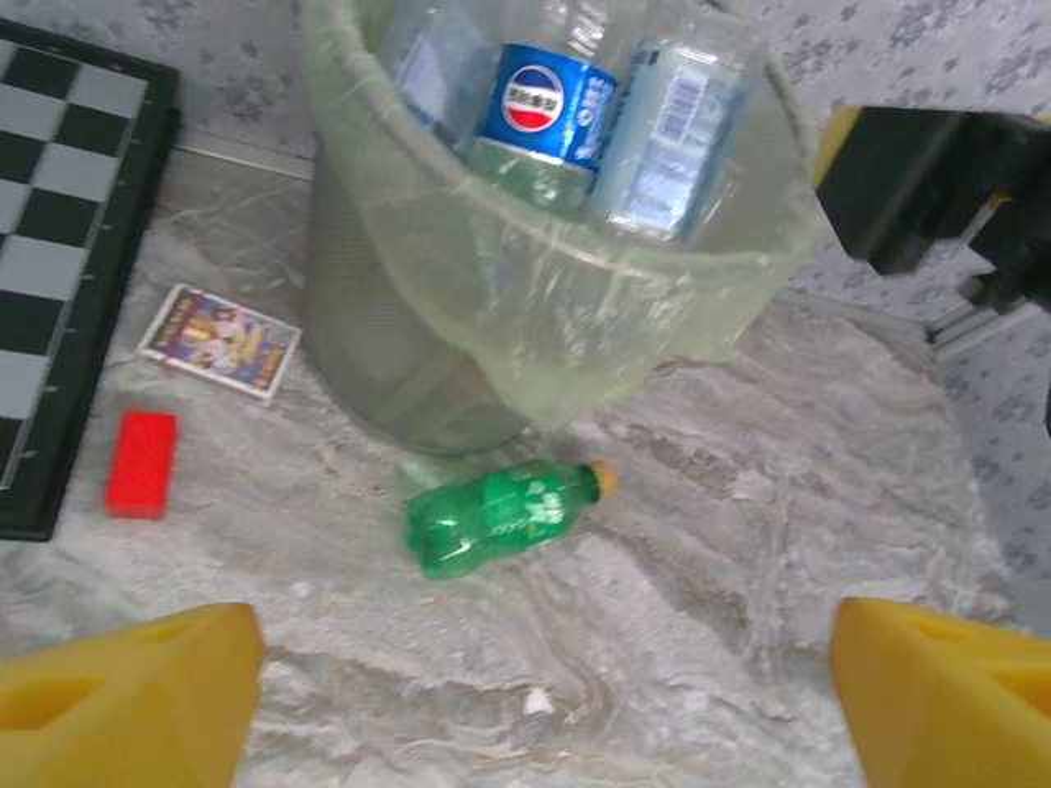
1. For this image, determine the depth of the chessboard at (64, 214).
Options: 758 mm | 411 mm
411 mm
2. For this image, determine the depth of the green bottle at (501, 517).
Options: 302 mm | 430 mm | 149 mm | 212 mm
430 mm
3. For this image, determine the depth of the bin at (411, 353).
Options: 168 mm | 359 mm
359 mm
4. For this image, determine the depth of the bench at (739, 624).
Options: 261 mm | 539 mm
539 mm
5. For this image, determine the depth of the red block at (140, 463).
Options: 378 mm | 617 mm
378 mm
6. For this image, determine the depth of the blue-label bottle at (539, 107).
Options: 278 mm | 154 mm | 503 mm | 909 mm
278 mm
7. Distance of the bag at (657, 330) from the lens?
Options: 370 mm | 252 mm
252 mm
8. width of the green bottle at (501, 517)?
Options: 32 mm | 108 mm | 17 mm | 58 mm
58 mm
